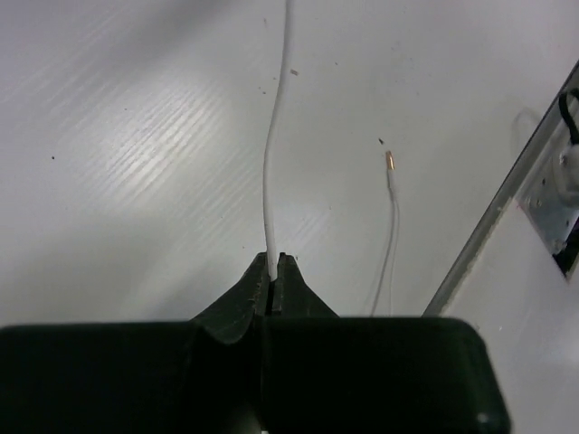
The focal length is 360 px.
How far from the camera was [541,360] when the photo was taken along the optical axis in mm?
361

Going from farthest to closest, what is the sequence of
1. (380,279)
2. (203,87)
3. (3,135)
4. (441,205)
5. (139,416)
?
1. (441,205)
2. (380,279)
3. (203,87)
4. (3,135)
5. (139,416)

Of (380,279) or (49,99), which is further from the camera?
(380,279)

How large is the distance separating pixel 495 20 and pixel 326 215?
0.870 feet

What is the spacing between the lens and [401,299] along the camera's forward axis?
280 millimetres

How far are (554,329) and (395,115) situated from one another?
29.4 cm

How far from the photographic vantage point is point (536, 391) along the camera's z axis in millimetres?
356

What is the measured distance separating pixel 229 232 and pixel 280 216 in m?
0.04

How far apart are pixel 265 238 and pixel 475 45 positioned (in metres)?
0.27

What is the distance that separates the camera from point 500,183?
0.34m

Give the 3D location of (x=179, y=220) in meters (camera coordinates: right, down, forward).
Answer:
(-0.066, 0.002, 0.205)

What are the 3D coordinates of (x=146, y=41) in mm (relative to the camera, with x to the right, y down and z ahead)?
(-82, -99, 197)

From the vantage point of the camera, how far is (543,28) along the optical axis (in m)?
0.37

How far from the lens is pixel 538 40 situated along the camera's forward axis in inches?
14.39

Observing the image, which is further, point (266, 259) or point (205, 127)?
point (205, 127)

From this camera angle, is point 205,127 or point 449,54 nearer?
point 205,127

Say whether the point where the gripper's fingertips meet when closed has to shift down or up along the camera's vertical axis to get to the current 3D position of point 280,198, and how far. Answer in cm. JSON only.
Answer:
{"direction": "up", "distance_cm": 3.1}

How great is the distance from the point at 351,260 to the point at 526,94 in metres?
0.27

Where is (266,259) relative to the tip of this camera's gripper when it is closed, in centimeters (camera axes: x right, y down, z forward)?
(-0.3, -0.3, -1.4)

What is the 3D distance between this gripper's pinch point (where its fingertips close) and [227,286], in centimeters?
8.0

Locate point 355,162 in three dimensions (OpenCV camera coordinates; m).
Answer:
(0.046, -0.041, 0.261)

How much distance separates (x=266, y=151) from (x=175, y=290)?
4.00 inches

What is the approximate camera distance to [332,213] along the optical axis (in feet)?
0.83

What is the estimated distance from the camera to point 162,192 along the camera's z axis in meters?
0.20

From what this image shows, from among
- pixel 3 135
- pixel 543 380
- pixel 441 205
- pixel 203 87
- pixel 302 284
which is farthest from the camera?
pixel 543 380

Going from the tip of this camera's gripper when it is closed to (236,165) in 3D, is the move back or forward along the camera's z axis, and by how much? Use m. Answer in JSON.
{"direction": "forward", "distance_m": 0.071}

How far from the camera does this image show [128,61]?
193 mm
